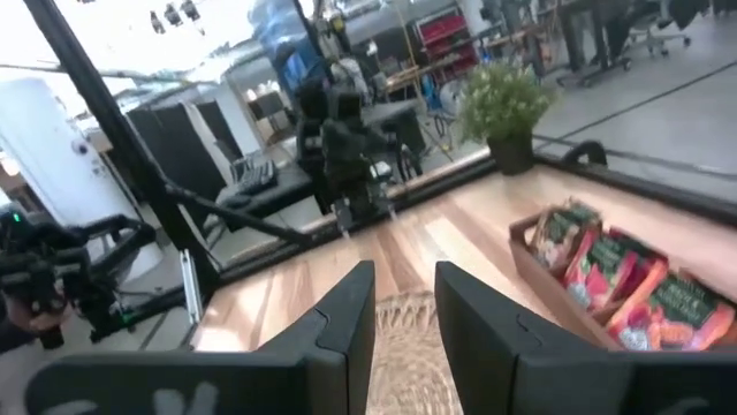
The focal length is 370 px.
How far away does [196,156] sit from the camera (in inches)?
148.46

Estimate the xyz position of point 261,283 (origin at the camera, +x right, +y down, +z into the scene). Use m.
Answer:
(-0.212, 0.145, 0.737)

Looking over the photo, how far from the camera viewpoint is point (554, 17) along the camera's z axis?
4383 millimetres

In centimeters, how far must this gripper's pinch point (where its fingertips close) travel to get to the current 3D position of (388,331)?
36.6

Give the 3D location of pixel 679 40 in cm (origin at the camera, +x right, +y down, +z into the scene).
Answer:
(343.0, -186.1, 411.3)

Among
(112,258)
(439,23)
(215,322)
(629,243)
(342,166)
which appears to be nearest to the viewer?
(629,243)

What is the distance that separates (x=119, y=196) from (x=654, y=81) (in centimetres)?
523.8

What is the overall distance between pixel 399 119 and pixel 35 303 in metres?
1.003

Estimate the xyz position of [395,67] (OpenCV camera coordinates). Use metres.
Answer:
(0.327, -1.799, 4.755)

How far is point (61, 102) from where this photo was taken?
337.1 centimetres

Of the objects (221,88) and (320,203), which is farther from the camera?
(221,88)

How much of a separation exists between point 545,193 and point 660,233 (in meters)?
0.212

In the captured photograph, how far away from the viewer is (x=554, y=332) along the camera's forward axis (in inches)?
2.56

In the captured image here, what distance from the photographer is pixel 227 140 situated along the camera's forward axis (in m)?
3.999

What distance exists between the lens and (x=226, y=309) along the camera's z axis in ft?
2.262

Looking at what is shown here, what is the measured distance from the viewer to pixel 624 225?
46.9 cm

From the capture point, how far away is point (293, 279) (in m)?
0.700

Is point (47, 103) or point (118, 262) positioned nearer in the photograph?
point (118, 262)

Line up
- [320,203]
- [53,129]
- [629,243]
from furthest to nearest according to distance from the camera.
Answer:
[53,129], [320,203], [629,243]

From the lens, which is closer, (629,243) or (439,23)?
(629,243)

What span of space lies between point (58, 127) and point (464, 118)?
399.1 cm

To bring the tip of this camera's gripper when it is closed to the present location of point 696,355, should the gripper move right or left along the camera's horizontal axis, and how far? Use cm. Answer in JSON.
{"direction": "right", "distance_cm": 2.1}

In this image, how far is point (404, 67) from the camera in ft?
15.619

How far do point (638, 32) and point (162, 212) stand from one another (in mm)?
5140

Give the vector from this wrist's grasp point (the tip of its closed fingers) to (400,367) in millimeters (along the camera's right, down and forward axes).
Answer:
(21, 146, 282)

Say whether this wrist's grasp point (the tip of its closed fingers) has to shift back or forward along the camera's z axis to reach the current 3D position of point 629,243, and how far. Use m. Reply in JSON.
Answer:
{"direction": "forward", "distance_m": 0.214}

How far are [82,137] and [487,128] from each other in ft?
13.187
